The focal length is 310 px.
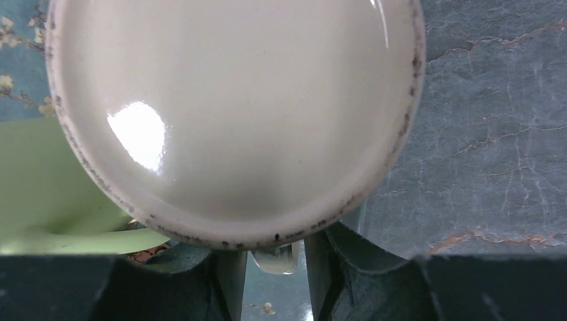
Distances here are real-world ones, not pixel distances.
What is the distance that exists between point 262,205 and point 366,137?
26 mm

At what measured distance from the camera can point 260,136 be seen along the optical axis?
0.068 meters

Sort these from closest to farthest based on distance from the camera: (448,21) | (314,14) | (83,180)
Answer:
(314,14) → (83,180) → (448,21)

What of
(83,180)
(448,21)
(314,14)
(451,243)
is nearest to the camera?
(314,14)

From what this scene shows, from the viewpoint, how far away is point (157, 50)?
0.065m

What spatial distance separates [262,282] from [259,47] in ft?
0.625

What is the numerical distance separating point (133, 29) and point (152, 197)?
3.6 centimetres

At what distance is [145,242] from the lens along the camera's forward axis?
0.161 metres

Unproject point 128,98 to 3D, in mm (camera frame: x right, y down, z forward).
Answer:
(-33, -13, 66)

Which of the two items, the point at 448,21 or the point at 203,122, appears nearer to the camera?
the point at 203,122

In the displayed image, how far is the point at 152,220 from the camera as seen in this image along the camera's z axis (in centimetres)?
6.7

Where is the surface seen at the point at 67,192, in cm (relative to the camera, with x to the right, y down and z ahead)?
(-10.2, 1.5, 14.3)

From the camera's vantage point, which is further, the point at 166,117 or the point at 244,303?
the point at 244,303

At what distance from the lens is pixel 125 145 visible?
0.217 feet

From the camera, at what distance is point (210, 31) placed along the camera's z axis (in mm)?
63

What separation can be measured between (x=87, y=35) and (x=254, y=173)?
0.149 ft

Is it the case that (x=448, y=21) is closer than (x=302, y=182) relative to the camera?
No

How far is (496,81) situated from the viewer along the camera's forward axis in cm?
18.5

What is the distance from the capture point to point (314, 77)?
6.3 cm

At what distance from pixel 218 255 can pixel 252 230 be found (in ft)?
0.061

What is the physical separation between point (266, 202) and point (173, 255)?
29 mm

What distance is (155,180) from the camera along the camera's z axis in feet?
0.227

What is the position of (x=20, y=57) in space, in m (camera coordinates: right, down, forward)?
(-0.178, -0.070, 0.205)
